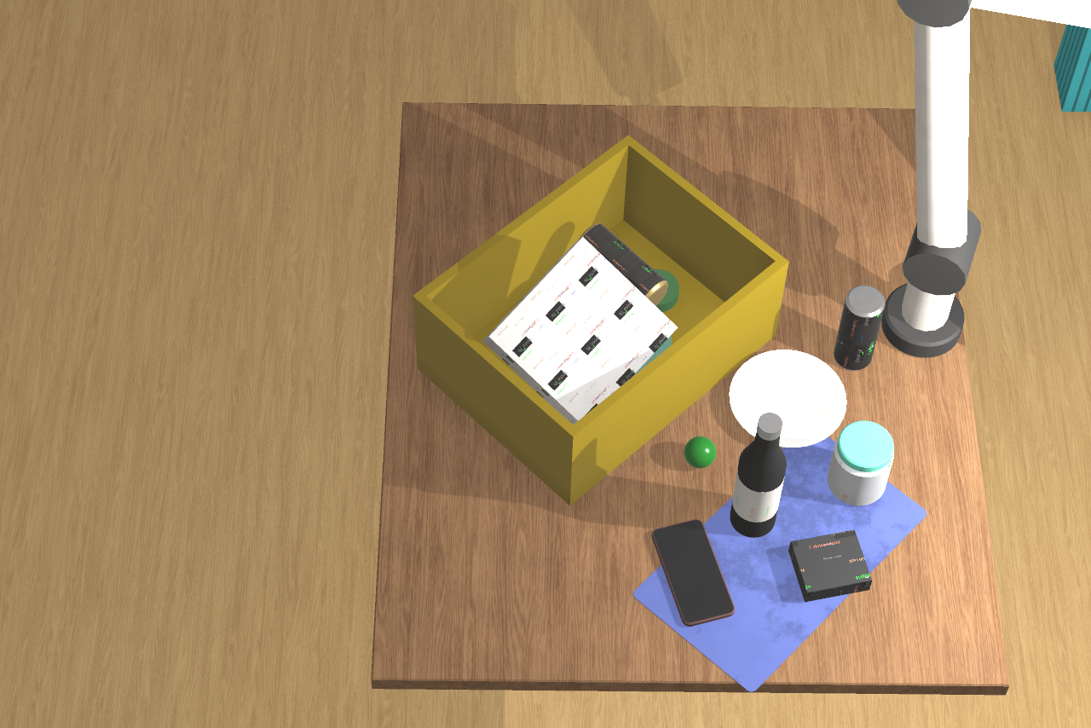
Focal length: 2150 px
How far back from the lens is the surface at (x=504, y=273)?
Approximately 2.92 m.
Can you tell how far the phone near (x=693, y=573) is from the camera?
Approximately 2.76 m.
What distance separates the box near (x=829, y=565) from the phone near (x=693, y=573)?
Approximately 0.17 m.
